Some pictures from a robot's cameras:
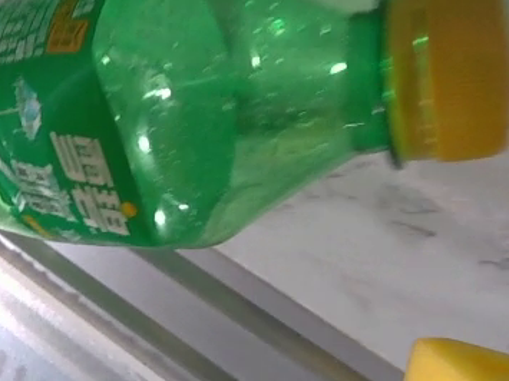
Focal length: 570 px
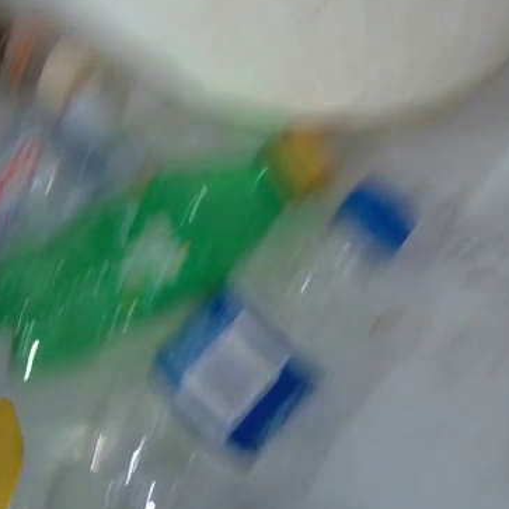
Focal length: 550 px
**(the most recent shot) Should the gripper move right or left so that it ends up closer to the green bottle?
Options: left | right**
left

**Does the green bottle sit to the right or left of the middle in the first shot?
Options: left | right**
left

